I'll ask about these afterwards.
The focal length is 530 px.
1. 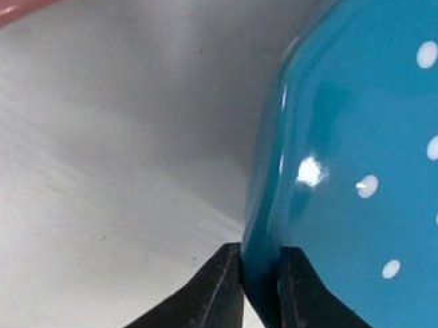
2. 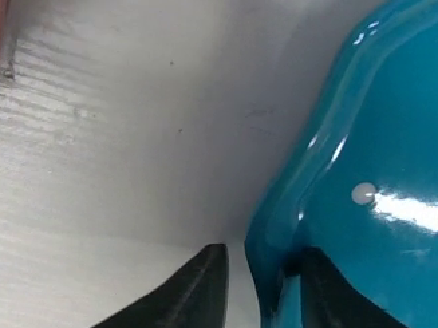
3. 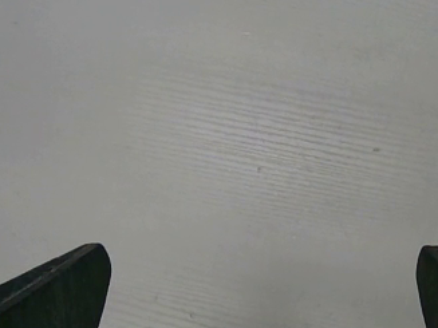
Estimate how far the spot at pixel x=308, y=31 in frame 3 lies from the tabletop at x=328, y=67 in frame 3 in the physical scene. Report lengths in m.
approximately 0.026 m
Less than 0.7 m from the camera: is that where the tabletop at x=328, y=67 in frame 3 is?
yes
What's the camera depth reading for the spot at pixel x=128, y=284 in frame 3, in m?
approximately 0.333 m
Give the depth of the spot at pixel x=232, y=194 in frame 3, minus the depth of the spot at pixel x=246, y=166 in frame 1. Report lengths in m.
0.147 m
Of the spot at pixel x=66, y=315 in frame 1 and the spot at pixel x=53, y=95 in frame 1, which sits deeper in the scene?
the spot at pixel x=66, y=315 in frame 1
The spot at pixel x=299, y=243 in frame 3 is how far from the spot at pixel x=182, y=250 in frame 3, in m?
approximately 0.073 m
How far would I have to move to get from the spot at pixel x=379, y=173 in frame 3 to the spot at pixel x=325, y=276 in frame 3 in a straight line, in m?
approximately 0.073 m
